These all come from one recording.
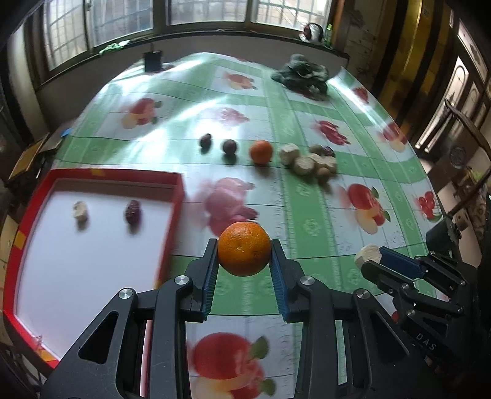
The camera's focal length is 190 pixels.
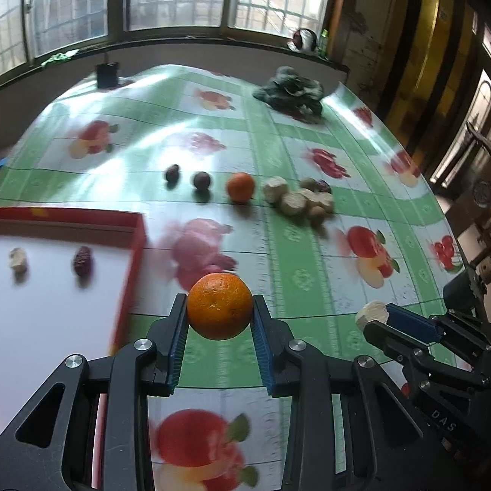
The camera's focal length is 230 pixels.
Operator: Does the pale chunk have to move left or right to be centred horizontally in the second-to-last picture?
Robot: Right.
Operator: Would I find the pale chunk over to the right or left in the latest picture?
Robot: Left.
